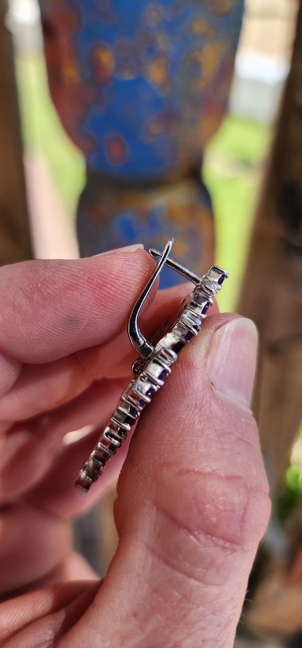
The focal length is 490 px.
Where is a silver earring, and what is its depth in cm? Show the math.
Location: (153, 357)
Opposite edges: (85, 489), (213, 266)
Span in the image = √((213 − 85)² + (489 − 266)²) = 257 px
Real span ≈ 3.5 cm
Depth = focal length × real span ÷ span in the image = 490 × 3.5 ÷ 257 = 6.7 cm
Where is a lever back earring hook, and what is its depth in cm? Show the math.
Location: (138, 304)
Opposite edges: (136, 349), (169, 238)
Span in the image = √((169 − 136)² + (349 − 238)²) = 116 px
Real span ≈ 1.7 cm
Depth = focal length × real span ÷ span in the image = 490 × 1.7 ÷ 116 = 7.2 cm
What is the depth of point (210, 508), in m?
0.057
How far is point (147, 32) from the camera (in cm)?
9.3
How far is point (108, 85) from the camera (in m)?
0.101
